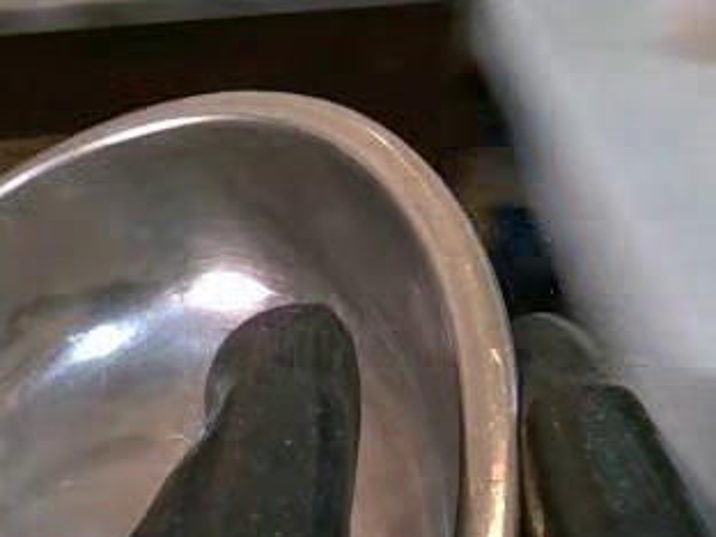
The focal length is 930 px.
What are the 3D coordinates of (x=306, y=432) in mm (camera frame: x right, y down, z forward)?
(-4, 13, 73)

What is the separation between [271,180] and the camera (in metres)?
0.151

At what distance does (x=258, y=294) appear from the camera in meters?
0.167

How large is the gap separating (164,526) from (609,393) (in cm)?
3.8

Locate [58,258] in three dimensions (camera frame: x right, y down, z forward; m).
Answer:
(-0.057, -0.002, 0.178)

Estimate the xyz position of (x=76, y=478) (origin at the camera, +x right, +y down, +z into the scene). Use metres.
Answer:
(-0.052, 0.039, 0.169)

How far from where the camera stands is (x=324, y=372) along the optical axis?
3.21 inches

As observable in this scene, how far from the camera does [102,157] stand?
0.546 feet

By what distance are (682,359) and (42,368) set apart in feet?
0.480

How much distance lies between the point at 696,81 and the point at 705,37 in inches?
2.16

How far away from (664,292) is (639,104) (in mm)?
140

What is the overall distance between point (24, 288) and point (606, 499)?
0.464 ft

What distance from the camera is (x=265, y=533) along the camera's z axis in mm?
63

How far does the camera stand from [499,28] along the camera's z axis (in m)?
0.480

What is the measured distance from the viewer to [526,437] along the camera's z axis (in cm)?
7.7

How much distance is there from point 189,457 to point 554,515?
2.9 centimetres

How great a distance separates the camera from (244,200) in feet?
0.523

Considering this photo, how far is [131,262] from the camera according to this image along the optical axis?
0.176 m
